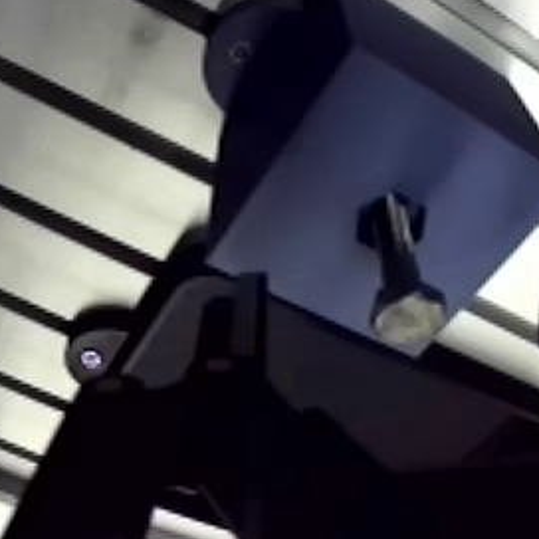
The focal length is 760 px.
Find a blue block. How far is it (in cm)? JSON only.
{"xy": [369, 113], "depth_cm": 18.6}
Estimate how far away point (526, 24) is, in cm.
24.3
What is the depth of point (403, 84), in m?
0.182
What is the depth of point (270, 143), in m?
0.200
